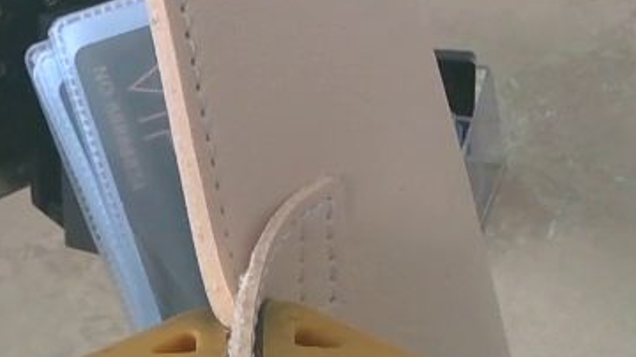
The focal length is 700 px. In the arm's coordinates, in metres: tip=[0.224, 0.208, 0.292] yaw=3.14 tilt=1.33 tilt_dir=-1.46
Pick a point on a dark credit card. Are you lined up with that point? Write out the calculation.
Dark credit card: at (115, 145)
Spot straight below the gripper: (248, 338)
Offset right in the picture ~ -0.025 m
Offset up in the picture ~ 0.041 m
Picture right, in the arm's axes = (cos(yaw), sin(yaw)) = (cos(3.14), sin(3.14)) = (-1.000, 0.002)
Picture up, in the arm's axes = (-sin(yaw), cos(yaw)) = (-0.002, -1.000)
Move = offset right * picture right + offset up * picture up = -0.025 * (-1.000, 0.002) + 0.041 * (-0.002, -1.000) = (0.025, -0.041) m
Goal = tip + move = (0.224, 0.208) + (0.025, -0.041) = (0.249, 0.167) m
Length of the move = sqrt(0.025**2 + (-0.041)**2) = 0.048 m
Lined up (within 0.02 m)? 0.048 >= 0.02, so no
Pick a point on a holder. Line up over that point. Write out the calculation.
Holder: at (474, 131)
Spot straight below the gripper: (248, 338)
Offset right in the picture ~ 0.029 m
Offset up in the picture ~ 0.225 m
Picture right, in the arm's axes = (cos(yaw), sin(yaw)) = (cos(3.14), sin(3.14)) = (-1.000, 0.002)
Picture up, in the arm's axes = (-sin(yaw), cos(yaw)) = (-0.002, -1.000)
Move = offset right * picture right + offset up * picture up = 0.029 * (-1.000, 0.002) + 0.225 * (-0.002, -1.000) = (-0.029, -0.225) m
Goal = tip + move = (0.224, 0.208) + (-0.029, -0.225) = (0.195, -0.017) m
Length of the move = sqrt((-0.029)**2 + (-0.225)**2) = 0.227 m
Already lined up (within 0.02 m)? 0.227 >= 0.02, so no
